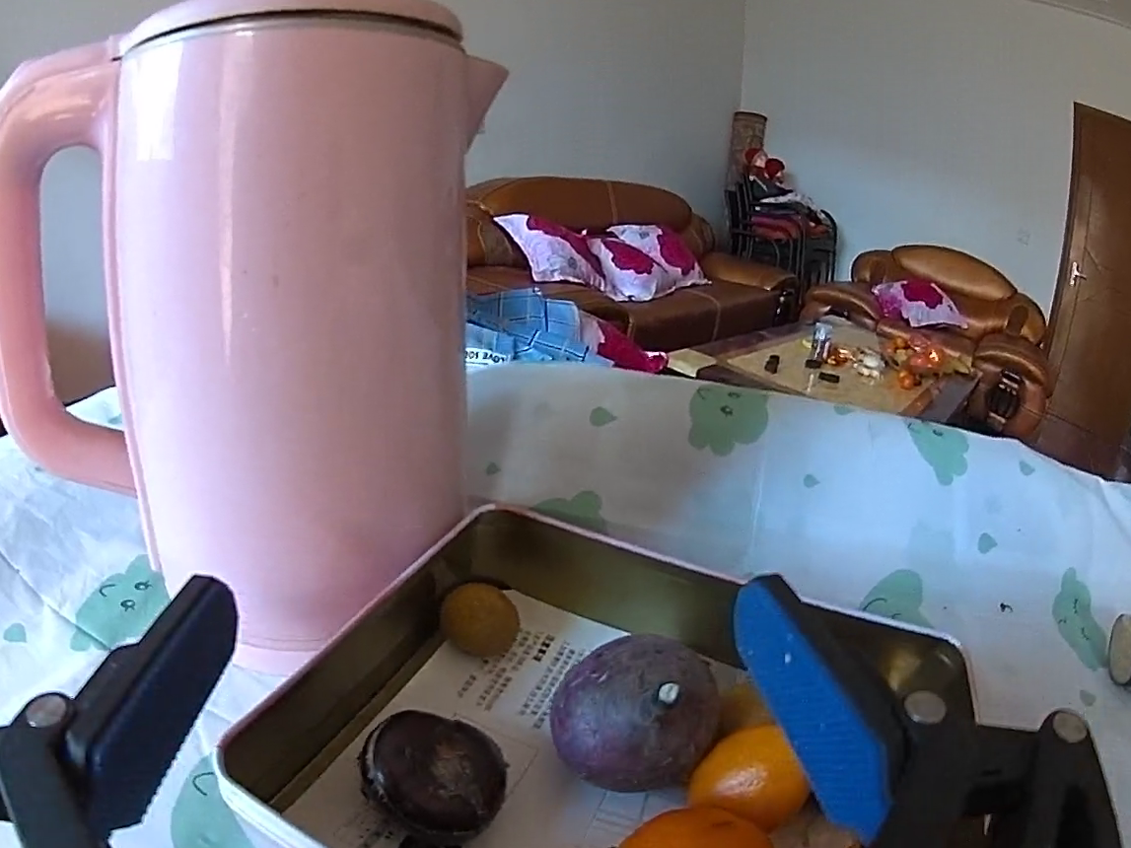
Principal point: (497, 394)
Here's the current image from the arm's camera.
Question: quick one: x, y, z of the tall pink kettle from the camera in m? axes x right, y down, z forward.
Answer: (-0.053, -0.023, 0.165)

